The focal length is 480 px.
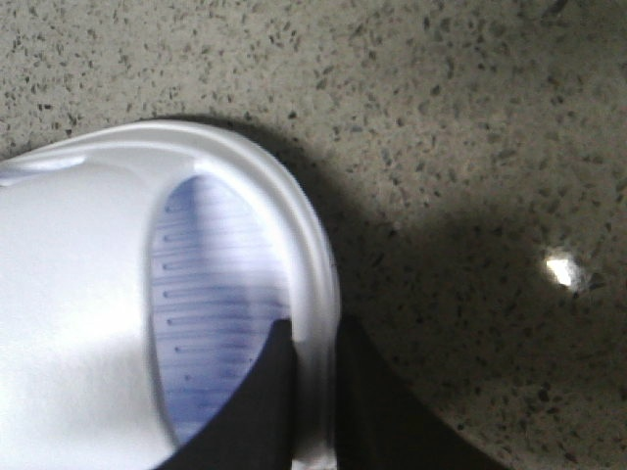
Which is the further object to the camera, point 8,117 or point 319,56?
point 8,117

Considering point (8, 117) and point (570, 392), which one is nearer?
point (570, 392)

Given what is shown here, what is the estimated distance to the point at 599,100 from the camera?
111mm

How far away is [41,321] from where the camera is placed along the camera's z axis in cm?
13.9

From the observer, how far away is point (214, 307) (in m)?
0.14

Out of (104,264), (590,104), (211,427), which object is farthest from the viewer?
(104,264)

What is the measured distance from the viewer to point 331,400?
0.277 ft

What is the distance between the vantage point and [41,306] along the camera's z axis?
0.458ft

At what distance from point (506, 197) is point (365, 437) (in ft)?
0.24

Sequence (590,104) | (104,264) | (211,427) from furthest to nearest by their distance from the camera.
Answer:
(104,264) → (590,104) → (211,427)

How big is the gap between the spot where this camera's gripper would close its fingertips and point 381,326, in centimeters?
2.3

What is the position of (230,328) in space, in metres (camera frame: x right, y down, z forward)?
(-0.024, 0.029, 0.135)

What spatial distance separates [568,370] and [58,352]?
0.443 ft

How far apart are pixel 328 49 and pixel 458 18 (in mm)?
34

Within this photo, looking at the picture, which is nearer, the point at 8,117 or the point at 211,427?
the point at 211,427

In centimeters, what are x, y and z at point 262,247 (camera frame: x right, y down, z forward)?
(-1.5, 0.6, 13.0)

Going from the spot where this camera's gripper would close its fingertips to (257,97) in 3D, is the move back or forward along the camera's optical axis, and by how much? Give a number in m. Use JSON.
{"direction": "forward", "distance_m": 0.022}

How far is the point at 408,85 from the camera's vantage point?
0.12 m

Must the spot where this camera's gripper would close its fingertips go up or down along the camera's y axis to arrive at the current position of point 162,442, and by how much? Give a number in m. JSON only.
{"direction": "down", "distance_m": 0.023}

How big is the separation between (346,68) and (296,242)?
0.173 feet

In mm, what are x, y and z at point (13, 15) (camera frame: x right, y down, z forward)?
(-105, -72, 166)

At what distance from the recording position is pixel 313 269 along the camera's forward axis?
10.6 cm

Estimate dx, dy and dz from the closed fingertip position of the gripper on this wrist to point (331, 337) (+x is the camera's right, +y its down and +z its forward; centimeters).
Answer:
(0.2, -0.8, -1.5)

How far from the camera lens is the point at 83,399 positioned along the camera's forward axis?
13.2 cm

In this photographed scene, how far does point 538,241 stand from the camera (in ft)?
0.39

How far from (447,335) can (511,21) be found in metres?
0.08

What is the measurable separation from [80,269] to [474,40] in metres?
0.12
